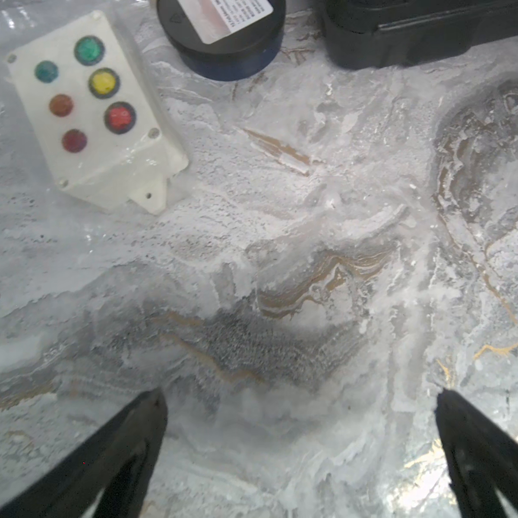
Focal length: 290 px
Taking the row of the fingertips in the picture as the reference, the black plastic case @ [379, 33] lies above it.
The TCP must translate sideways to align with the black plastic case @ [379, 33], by 4.3cm to the right.
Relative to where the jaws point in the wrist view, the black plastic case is 11.3cm up.
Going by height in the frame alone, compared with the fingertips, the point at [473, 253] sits higher.
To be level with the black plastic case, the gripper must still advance 12.5cm.
